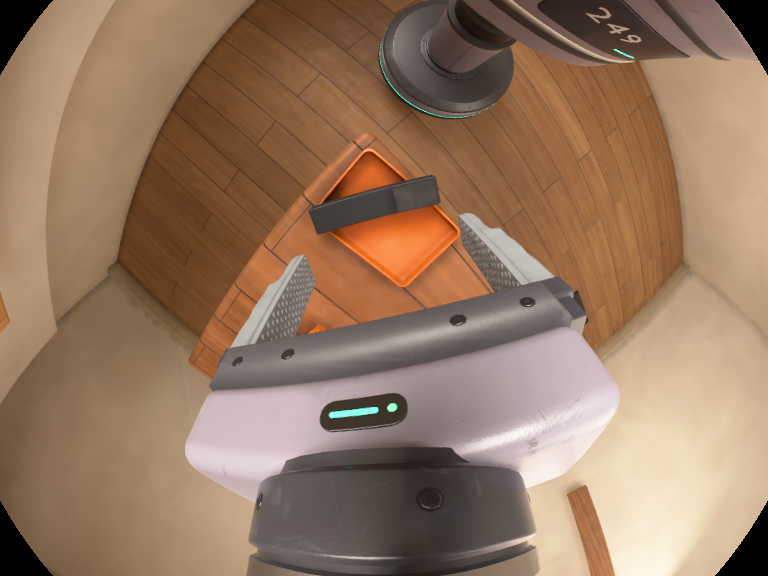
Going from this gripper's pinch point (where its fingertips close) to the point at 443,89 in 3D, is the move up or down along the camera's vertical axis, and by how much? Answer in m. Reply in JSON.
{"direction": "up", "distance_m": 0.545}

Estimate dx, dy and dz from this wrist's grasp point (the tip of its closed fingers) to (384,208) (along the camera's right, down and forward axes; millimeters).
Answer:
(1, -68, 125)

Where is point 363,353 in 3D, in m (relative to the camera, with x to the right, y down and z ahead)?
(-0.005, 0.017, 0.067)

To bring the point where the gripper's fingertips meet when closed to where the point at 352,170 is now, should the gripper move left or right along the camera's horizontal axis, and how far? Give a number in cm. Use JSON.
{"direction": "left", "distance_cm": 4.0}

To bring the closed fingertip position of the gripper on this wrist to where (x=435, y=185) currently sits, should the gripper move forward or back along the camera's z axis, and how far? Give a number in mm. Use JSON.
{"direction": "forward", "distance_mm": 111}

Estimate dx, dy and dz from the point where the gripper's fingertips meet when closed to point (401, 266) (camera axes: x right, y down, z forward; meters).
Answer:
(0.026, -0.005, 0.207)

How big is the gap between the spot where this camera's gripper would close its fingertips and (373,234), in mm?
187

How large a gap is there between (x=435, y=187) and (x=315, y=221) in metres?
0.152

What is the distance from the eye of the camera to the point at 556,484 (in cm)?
120.6

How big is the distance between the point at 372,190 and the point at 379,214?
0.101ft

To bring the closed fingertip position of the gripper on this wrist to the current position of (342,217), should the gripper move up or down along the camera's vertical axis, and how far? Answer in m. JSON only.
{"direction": "up", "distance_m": 0.059}

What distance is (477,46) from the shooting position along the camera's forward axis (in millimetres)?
355

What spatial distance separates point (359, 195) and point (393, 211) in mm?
45

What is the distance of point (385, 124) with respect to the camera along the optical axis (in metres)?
0.879

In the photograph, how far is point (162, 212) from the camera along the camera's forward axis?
986mm

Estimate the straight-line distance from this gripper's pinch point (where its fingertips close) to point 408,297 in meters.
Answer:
0.246

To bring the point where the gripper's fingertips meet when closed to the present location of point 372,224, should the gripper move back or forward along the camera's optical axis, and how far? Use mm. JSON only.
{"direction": "forward", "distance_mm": 173}

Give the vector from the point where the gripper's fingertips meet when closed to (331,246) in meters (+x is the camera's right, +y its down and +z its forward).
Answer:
(-0.076, -0.033, 0.191)

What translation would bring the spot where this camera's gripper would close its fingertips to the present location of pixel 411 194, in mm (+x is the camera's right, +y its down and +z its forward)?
(32, -80, 105)

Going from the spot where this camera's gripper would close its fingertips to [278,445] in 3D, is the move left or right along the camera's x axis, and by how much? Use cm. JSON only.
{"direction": "left", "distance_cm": 2.2}
